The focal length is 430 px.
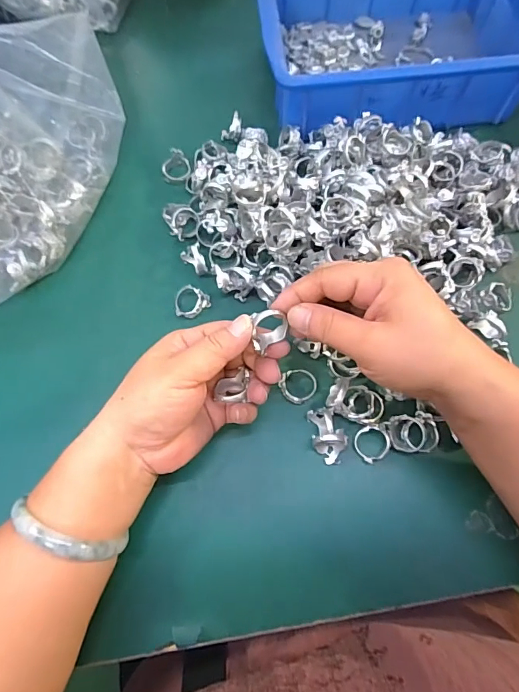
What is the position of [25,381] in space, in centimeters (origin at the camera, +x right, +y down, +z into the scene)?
(-18.6, 2.8, 33.9)

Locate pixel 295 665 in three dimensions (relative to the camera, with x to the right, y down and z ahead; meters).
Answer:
(0.018, 0.164, 0.219)

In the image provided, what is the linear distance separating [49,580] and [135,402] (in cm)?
10.2

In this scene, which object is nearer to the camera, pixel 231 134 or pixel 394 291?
pixel 394 291

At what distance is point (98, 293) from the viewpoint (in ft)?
1.204

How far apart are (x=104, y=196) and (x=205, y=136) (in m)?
0.123

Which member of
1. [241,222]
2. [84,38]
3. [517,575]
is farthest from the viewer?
[84,38]

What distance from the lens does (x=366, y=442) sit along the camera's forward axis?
309 mm

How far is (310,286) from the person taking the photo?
0.815 ft

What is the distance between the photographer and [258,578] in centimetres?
28.6

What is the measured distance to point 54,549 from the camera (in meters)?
0.227

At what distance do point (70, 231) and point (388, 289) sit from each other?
0.939 ft

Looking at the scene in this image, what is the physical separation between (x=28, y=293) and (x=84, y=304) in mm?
48

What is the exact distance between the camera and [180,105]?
44.7 centimetres

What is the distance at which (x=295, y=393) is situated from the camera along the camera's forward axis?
329 millimetres

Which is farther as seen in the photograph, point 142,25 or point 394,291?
point 142,25

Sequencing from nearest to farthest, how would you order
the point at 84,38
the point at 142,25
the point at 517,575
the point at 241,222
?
the point at 517,575 → the point at 241,222 → the point at 84,38 → the point at 142,25

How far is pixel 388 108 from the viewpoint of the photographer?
0.387 metres

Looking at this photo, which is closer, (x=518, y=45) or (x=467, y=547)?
(x=467, y=547)

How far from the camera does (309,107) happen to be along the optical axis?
0.377 meters

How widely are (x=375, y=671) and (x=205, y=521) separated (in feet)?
0.445

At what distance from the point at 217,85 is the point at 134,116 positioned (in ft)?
0.313

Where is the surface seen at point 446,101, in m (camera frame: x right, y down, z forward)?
(0.169, -0.221, 0.385)
